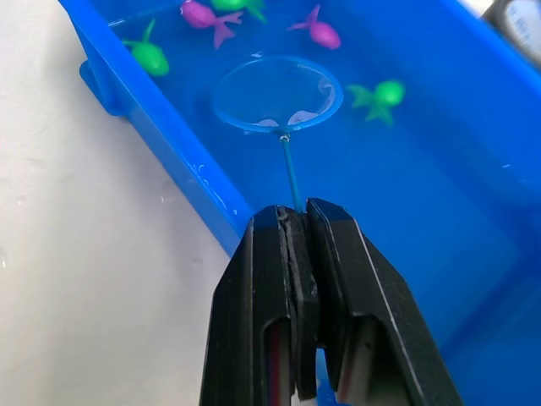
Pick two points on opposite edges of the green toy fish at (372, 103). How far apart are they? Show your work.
Actual size ≈ 3.2 cm
Edge pixels: (353, 106), (402, 101)
Size in the image = √((402 − 353)² + (106 − 101)²) = 49 px
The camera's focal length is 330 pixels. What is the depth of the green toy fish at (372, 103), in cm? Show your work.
Distance from the camera = focal length × actual size / size in the image = 330 × 3.2 / 49 = 21.6 cm
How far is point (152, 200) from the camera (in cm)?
18.1
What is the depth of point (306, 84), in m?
0.185
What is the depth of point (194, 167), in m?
0.113
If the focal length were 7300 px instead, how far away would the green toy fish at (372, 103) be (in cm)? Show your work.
Distance from the camera = focal length × actual size / size in the image = 7300 × 3.2 / 49 = 476.7 cm
